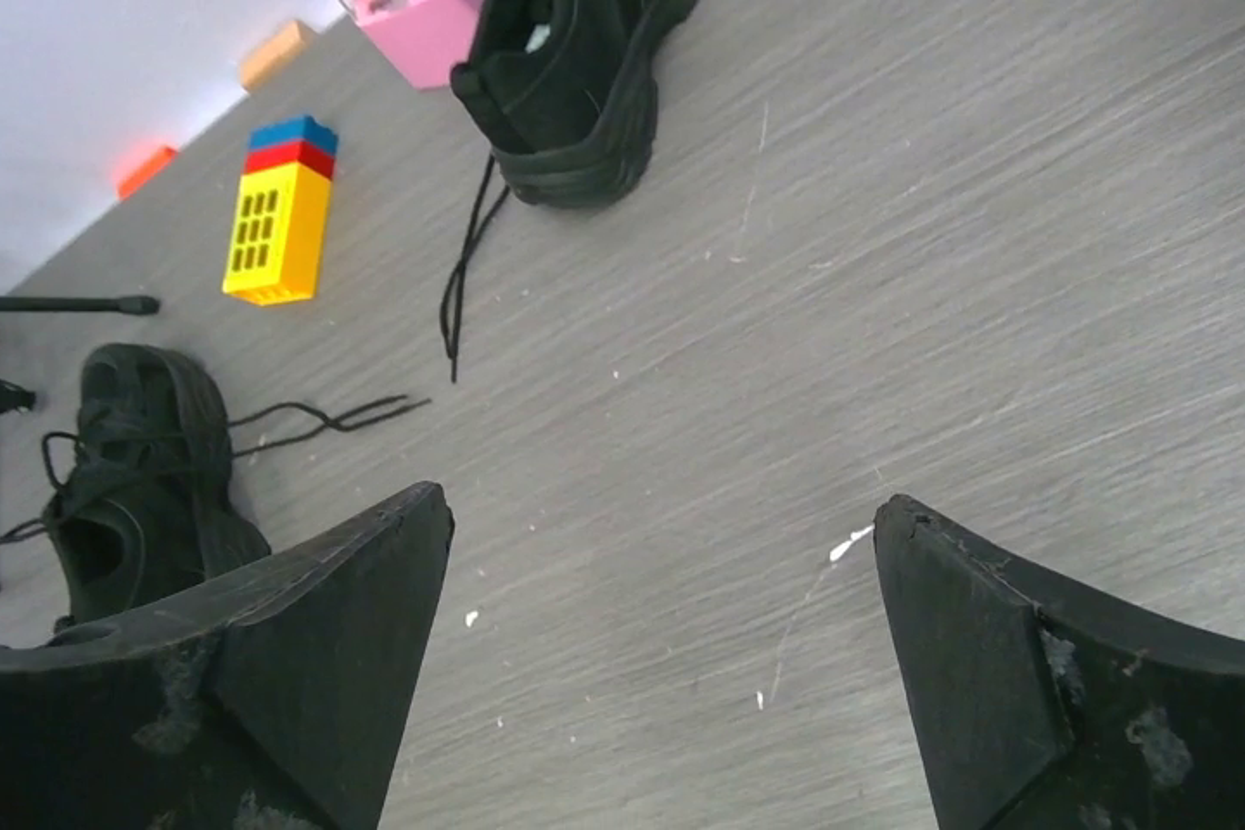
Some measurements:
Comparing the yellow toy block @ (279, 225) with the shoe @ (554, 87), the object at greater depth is the yellow toy block.
